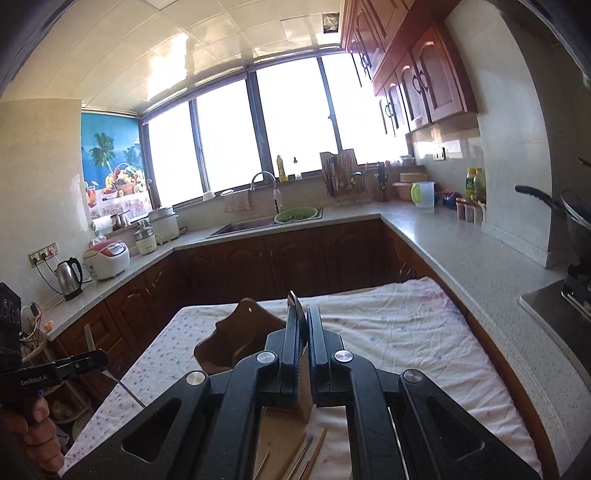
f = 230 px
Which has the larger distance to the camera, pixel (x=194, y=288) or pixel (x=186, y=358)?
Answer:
Pixel (x=194, y=288).
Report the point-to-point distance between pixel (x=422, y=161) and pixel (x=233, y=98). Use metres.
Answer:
1.81 m.
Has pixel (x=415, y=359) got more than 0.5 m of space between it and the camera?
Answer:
No.
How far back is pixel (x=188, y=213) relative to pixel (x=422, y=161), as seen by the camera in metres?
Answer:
0.38 m.
